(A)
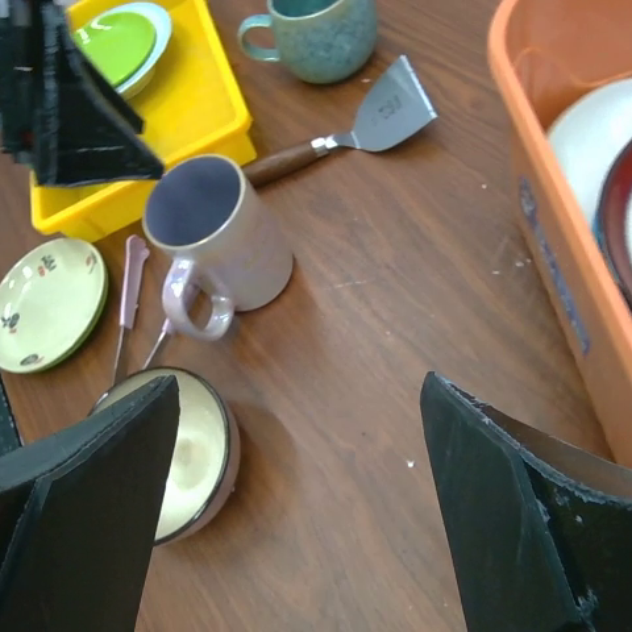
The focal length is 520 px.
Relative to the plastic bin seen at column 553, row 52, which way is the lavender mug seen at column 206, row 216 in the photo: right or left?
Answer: Left
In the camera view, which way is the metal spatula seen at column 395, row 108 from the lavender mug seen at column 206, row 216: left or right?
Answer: Right
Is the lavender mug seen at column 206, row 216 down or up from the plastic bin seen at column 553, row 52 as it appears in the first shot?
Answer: Down
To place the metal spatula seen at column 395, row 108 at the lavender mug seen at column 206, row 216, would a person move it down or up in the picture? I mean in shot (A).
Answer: Down
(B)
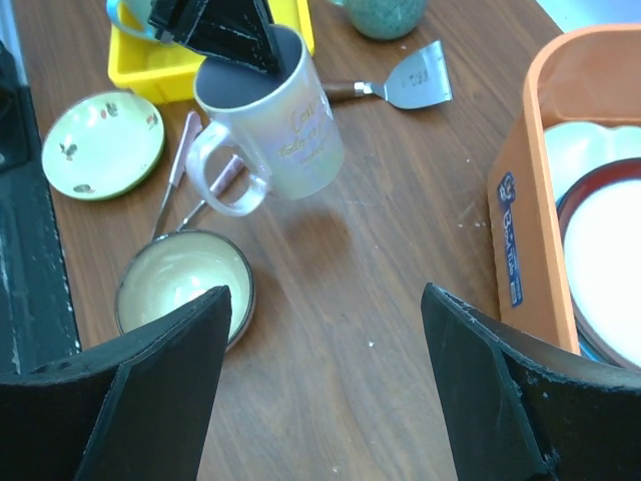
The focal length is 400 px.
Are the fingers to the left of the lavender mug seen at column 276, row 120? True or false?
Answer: False
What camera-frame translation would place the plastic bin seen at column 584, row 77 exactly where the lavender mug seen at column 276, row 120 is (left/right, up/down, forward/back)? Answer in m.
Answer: Left by 0.267 meters, down by 0.067 meters, back by 0.085 meters
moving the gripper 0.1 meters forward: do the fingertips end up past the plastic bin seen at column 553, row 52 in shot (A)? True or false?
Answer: False
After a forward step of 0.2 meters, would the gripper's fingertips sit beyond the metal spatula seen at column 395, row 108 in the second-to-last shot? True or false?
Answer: False
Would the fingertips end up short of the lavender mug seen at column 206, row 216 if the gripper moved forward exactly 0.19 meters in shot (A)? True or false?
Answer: True
